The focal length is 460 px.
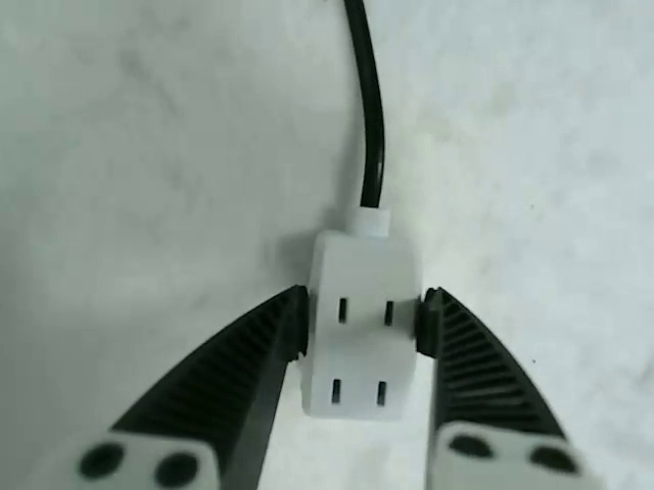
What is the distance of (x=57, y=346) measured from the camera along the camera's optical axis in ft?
0.477

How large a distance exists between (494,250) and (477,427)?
7.3 centimetres

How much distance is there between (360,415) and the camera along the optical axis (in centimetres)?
12.7

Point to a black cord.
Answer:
(370, 123)

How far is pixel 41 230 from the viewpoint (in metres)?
0.140

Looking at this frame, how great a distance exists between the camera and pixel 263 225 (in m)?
0.140

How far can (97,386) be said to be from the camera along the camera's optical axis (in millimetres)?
148

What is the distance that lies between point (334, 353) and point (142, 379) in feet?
0.215

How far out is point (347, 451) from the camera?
0.151 m

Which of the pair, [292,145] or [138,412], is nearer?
[138,412]

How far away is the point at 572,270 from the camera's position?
14.1cm

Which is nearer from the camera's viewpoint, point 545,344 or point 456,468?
point 456,468

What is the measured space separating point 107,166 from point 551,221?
132 millimetres

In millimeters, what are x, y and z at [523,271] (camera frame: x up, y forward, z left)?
(-10, 141, -61)

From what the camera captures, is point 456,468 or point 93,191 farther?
point 93,191

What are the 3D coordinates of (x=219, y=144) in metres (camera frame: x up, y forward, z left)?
(0.028, 0.136, 0.030)

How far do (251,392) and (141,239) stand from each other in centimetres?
7.0

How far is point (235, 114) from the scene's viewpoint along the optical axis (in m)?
0.135
